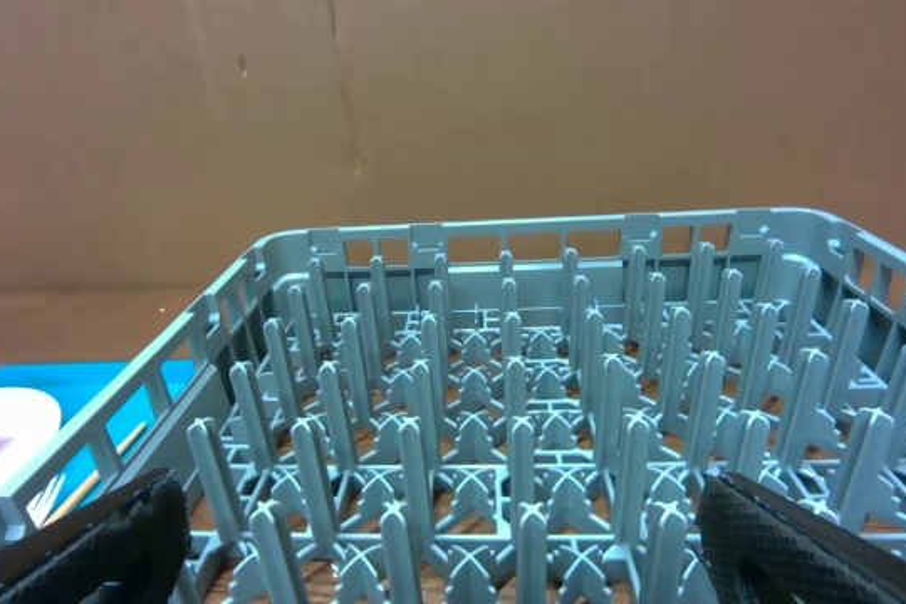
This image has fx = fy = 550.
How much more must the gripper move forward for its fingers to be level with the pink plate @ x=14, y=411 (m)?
0.258
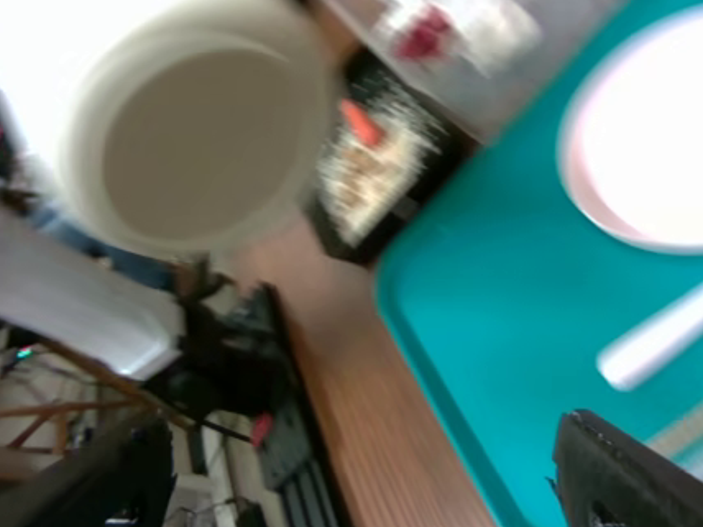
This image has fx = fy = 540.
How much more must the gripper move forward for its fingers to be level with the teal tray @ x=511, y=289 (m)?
0.309
